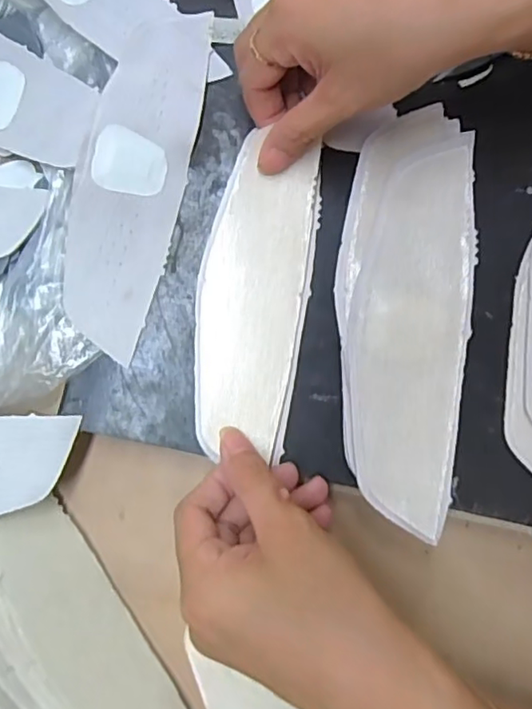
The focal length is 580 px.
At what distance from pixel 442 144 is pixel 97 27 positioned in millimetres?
198

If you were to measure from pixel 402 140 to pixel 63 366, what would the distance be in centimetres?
21.3

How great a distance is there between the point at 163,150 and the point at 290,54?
0.087 m

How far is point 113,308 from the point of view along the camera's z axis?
295mm

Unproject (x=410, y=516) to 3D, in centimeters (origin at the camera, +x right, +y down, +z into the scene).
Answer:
(6.8, 7.5, 28.6)

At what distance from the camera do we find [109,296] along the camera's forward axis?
0.965 feet

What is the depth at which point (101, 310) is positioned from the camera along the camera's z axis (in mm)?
294

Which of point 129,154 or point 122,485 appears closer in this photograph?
point 129,154

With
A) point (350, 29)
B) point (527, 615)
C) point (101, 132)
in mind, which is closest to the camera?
point (350, 29)

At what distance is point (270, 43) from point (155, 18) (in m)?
0.101

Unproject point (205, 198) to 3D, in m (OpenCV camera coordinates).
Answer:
(-0.033, -0.086, 0.305)

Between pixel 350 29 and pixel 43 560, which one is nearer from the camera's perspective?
pixel 350 29

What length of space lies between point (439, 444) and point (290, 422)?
0.239 ft

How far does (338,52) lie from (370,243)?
95 mm

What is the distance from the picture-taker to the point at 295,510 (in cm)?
24.7

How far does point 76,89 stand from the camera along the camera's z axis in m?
0.297

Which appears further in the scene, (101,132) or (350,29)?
(101,132)

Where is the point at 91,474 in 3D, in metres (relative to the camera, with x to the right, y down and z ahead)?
(-0.096, 0.064, 0.319)

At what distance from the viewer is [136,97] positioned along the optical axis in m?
0.293

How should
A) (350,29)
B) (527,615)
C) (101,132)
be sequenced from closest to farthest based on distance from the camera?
(350,29) → (101,132) → (527,615)

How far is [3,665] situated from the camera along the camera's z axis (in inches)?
10.54

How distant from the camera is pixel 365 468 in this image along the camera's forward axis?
0.289 metres

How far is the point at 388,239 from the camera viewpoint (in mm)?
292
